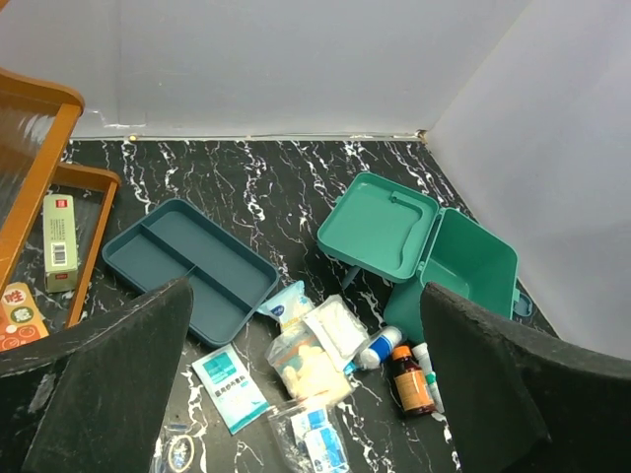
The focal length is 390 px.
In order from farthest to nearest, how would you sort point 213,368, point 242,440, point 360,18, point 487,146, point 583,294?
point 487,146
point 583,294
point 360,18
point 213,368
point 242,440

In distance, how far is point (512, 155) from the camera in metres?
0.874

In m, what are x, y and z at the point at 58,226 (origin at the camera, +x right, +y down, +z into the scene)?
(-0.310, -0.016, 0.476)

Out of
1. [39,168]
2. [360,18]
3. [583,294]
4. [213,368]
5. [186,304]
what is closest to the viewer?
[186,304]

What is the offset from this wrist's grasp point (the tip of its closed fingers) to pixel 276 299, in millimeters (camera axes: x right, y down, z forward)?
(-44, 68, 413)

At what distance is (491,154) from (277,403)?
2.488ft

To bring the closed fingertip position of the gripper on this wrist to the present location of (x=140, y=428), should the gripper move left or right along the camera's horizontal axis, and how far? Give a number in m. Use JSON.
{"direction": "left", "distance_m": 0.045}

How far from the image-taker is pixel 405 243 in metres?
0.629

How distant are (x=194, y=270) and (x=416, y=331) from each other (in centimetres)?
35.5

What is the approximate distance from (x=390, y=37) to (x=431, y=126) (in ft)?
1.158

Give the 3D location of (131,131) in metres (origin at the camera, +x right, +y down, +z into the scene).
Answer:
(-0.316, -0.193, 0.687)

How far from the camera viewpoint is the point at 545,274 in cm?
83.7

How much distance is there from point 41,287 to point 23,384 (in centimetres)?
51.2

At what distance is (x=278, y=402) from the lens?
1.670 feet

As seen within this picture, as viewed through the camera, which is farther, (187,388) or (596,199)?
(596,199)

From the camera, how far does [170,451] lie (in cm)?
42.6

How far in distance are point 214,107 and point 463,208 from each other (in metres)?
0.609

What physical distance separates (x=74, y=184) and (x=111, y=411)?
1.920ft

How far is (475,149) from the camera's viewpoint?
953 mm

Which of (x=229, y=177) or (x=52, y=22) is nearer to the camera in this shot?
(x=52, y=22)

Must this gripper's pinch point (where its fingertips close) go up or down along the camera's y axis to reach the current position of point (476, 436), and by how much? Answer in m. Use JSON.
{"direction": "down", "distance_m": 0.032}

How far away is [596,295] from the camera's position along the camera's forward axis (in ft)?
2.488

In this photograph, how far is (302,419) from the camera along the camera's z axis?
486mm

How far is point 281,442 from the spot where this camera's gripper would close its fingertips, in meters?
0.394

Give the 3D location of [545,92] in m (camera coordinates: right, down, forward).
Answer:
(0.498, -0.309, 0.802)

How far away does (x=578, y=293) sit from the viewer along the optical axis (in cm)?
78.6

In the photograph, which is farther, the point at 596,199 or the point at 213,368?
the point at 596,199
